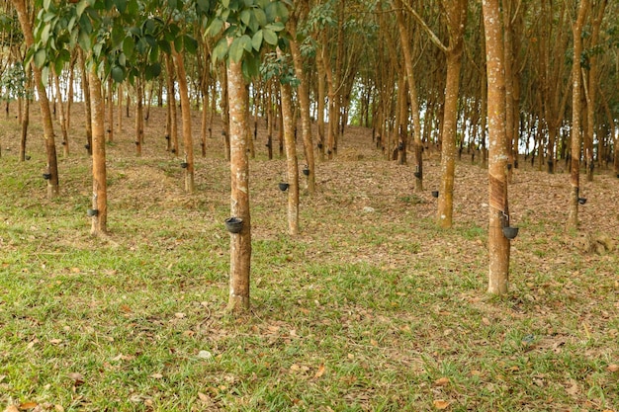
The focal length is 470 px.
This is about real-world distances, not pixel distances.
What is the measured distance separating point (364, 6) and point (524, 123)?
84.0 ft

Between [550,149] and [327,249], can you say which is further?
[550,149]

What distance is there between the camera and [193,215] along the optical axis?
10172 millimetres

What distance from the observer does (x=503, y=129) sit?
5730mm

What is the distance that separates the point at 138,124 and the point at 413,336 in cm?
1422

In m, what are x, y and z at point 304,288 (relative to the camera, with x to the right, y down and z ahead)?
(-0.07, 1.08, 6.15)

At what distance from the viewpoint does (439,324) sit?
522cm

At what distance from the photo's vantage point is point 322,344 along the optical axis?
4.63 metres

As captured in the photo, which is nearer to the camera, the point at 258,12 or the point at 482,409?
the point at 258,12

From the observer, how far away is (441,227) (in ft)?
32.0

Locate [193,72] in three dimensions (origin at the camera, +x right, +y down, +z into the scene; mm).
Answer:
(-6299, -7237, 25266)

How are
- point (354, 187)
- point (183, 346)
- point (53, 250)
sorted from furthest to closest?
1. point (354, 187)
2. point (53, 250)
3. point (183, 346)

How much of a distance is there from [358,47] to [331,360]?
19.2 metres

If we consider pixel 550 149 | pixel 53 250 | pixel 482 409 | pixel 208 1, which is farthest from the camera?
pixel 550 149

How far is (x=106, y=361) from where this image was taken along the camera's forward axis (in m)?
4.05

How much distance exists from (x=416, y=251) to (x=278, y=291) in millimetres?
3143

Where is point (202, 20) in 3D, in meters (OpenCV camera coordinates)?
(-0.76, -1.31, 3.29)

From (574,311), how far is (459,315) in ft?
4.87

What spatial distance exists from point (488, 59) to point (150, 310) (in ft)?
16.4

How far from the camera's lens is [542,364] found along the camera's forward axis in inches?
170

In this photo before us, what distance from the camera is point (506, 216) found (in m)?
5.79

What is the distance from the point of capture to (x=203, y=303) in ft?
17.7

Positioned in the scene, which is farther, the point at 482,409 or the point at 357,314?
the point at 357,314
